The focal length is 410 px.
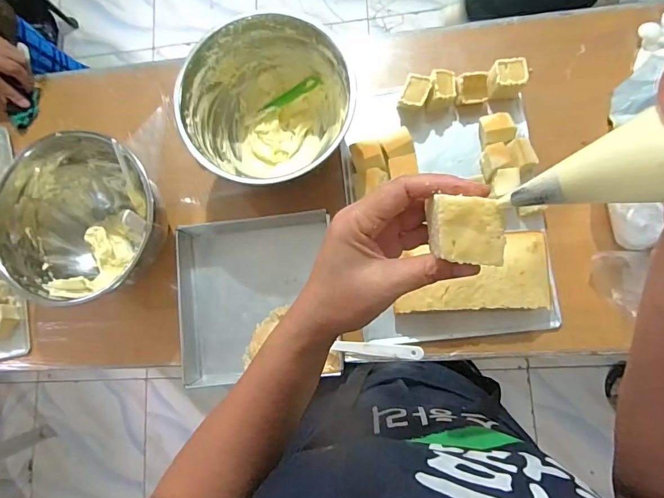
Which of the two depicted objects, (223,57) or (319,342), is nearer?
(319,342)

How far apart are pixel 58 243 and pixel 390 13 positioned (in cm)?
126.8

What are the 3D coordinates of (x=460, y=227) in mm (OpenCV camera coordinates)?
(69, -11, 223)

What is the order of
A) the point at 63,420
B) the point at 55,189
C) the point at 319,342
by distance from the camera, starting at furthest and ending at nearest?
the point at 63,420
the point at 55,189
the point at 319,342

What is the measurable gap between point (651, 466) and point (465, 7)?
3.851 feet

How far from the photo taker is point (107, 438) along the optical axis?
125.3cm

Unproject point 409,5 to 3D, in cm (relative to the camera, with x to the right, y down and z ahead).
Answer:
(25.5, -80.5, 138.7)

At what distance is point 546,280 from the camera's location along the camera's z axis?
0.512 meters

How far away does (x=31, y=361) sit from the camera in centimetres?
57.5

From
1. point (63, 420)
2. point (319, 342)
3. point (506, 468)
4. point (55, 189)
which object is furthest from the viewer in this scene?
point (63, 420)

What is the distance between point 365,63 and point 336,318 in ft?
4.065

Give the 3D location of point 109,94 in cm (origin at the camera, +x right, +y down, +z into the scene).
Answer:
(-37.6, -25.9, 68.5)

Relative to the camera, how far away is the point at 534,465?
240 millimetres

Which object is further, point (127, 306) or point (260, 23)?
point (127, 306)

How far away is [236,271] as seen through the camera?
1.907 ft

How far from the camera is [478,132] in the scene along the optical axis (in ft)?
1.850

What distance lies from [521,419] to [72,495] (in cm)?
137.4

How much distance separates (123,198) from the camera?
59.7cm

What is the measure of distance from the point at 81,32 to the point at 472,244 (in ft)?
5.730

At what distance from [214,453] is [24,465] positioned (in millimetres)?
1366

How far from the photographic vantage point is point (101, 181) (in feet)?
1.877

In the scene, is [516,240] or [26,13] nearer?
[516,240]

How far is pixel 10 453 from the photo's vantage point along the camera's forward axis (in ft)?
3.959
